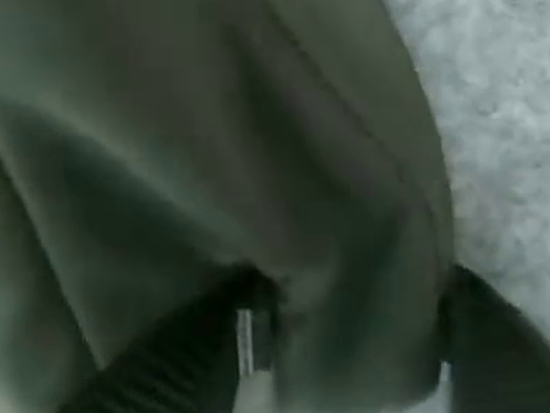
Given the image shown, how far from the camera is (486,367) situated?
0.10m

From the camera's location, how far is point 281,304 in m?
0.13

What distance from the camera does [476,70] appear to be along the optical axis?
10.6 cm

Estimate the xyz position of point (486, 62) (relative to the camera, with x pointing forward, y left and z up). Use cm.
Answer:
(10.5, -3.5, 2.4)

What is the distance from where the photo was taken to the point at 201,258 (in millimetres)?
132

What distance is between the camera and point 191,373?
0.337ft

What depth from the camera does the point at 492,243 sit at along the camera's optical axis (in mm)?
129

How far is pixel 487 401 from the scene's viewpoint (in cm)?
9.0

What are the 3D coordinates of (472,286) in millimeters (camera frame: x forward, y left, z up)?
(119, -37, -15)

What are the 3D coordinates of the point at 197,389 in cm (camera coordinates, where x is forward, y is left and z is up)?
(9.9, 1.2, -2.8)

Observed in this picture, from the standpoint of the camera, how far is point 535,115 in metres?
0.11

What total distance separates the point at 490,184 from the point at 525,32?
1.20 inches

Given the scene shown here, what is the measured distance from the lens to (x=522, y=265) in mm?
133
